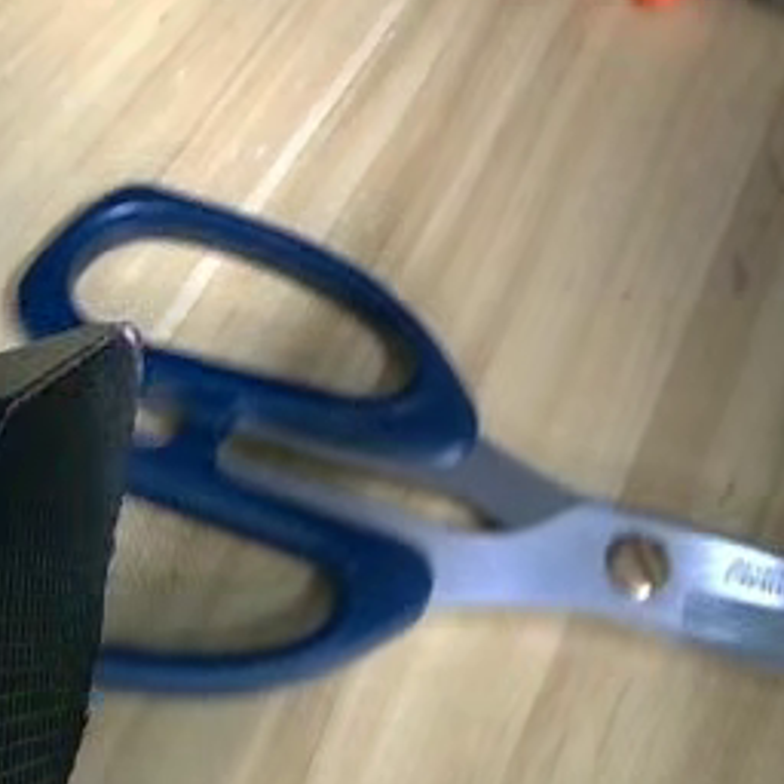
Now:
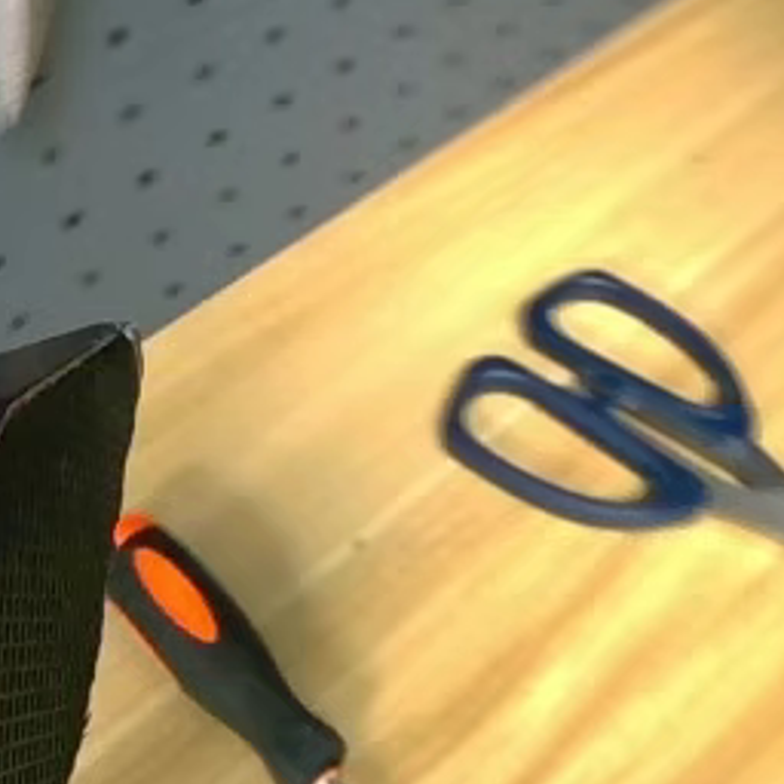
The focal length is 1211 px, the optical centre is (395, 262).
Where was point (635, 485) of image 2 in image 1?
[304, 593]
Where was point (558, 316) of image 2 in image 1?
[79, 285]
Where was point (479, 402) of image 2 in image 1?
out of view
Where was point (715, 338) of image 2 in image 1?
[361, 258]
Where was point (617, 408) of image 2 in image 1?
[232, 448]
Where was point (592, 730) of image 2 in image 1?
out of view
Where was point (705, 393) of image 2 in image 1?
[374, 372]
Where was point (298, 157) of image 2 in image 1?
out of view
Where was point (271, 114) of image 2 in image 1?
out of view
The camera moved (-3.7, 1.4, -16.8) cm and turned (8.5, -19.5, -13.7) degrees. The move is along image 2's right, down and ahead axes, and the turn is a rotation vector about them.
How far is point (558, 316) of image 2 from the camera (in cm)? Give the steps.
Same point in image 1: (79, 285)
Lens distortion: small
With the camera's turn undone = (79, 285) rotated by (-8.5, 19.5, 13.7) degrees = (476, 438)
Parallax in y = 438 - 316 = 122 px
Pixels from centre = 438 - 262 = 176 px
Depth = (focal length * move down - pixels from centre * move ahead) / parallax = (1211 * 1.4 - 176 * (-16.8)) / 122 = (1695.4 - (-2956.8)) / 122 = 4652.2 / 122 = 38.1 cm
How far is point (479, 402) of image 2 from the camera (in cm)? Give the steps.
Same point in image 1: out of view, so can't triangulate
Depth by eye: about 35.9 cm
